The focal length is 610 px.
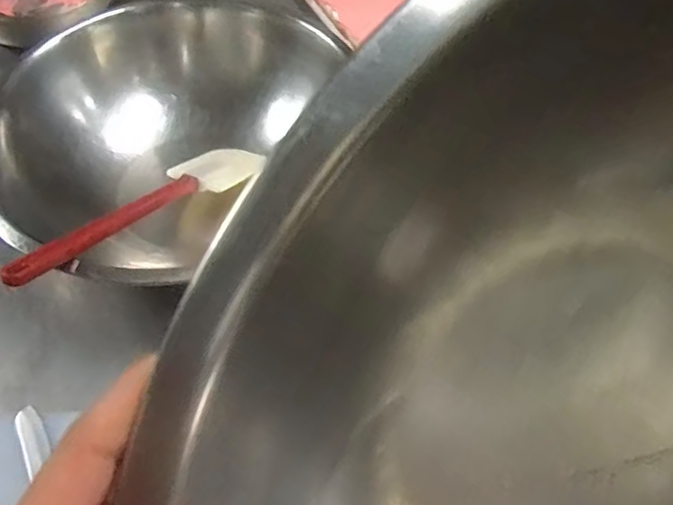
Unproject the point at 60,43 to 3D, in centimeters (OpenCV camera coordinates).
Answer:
(-30.5, -23.0, 63.0)

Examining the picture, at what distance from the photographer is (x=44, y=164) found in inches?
24.80

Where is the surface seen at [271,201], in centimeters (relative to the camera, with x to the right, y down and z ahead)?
(-1.7, -1.3, 15.4)

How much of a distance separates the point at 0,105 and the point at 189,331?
22.57 inches

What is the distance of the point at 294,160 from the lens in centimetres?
15.3

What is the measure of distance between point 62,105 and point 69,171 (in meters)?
0.07

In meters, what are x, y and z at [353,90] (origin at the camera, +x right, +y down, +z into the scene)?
(0.004, -0.041, 0.154)

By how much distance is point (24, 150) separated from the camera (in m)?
0.61

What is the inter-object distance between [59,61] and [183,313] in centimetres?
59.0

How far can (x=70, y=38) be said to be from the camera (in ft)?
2.07

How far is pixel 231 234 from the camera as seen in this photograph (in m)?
0.15

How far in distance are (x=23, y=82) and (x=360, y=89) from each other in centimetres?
58.7

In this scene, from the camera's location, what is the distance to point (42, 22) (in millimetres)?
752

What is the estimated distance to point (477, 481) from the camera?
34.5 centimetres

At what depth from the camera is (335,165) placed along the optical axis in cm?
16.0

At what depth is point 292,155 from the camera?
0.501ft

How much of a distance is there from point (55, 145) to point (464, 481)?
0.54 meters

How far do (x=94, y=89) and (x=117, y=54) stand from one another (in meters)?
0.05
